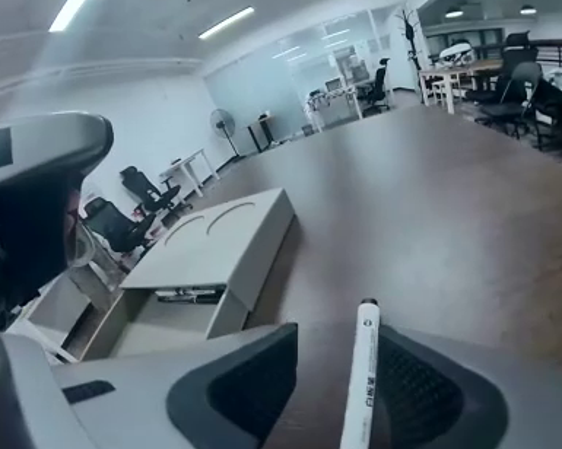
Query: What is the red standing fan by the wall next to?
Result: The fan is grey, not red; it's near a small table.
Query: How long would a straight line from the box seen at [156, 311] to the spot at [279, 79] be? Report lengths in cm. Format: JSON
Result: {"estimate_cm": 531.0}
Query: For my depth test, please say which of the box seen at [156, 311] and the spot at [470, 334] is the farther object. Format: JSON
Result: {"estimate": "box seen at [156, 311]"}
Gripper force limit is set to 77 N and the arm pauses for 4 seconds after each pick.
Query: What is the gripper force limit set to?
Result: The gripper force limit is set to 77 N.
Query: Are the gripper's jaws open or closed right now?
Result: The gripper's jaws are open, with a gap between the two fingers.
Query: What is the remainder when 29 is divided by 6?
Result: The remainder is 5, since 6 times 4 is 24.
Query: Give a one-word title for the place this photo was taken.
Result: Office
